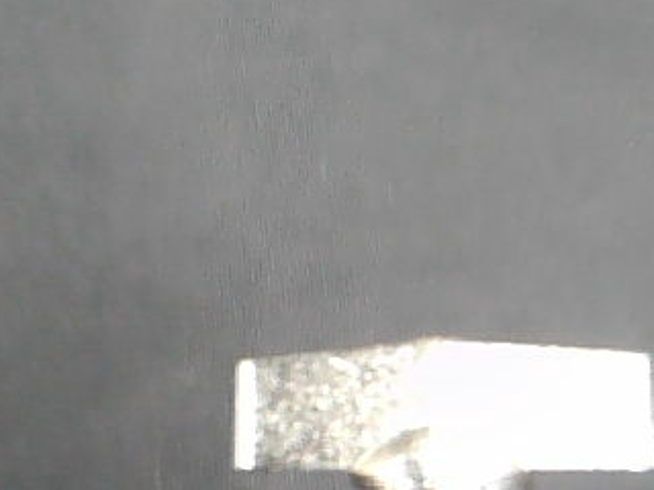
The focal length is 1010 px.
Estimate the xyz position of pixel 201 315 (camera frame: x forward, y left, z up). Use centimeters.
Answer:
(47.9, 5.9, -3.3)

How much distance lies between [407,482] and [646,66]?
476mm

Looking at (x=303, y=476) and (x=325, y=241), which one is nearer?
(x=303, y=476)

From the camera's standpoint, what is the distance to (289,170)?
51.6 centimetres

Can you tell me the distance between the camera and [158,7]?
57.1 centimetres

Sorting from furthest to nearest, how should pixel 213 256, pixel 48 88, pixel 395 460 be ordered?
1. pixel 48 88
2. pixel 213 256
3. pixel 395 460

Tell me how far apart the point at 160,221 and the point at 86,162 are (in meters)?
0.053

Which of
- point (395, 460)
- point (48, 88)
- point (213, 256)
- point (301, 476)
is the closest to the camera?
point (395, 460)

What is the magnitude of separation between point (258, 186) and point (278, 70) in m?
0.074

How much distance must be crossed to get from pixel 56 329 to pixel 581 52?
1.011ft

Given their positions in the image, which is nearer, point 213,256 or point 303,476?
point 303,476

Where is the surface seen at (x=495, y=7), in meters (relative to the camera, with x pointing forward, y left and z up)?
(0.563, -0.094, 0.133)

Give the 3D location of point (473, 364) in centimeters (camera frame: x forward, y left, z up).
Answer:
(11.4, -1.7, -1.4)

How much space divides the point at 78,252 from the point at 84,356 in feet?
0.181

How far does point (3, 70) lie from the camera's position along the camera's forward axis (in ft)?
1.813

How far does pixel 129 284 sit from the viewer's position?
488 mm

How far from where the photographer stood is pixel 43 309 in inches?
19.06

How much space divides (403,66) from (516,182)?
0.303ft

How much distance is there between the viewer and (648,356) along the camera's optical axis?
45.7 cm

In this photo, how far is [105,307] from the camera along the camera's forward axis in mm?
483

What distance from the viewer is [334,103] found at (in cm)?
53.5

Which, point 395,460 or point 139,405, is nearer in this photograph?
point 395,460

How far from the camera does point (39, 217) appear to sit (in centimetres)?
50.8
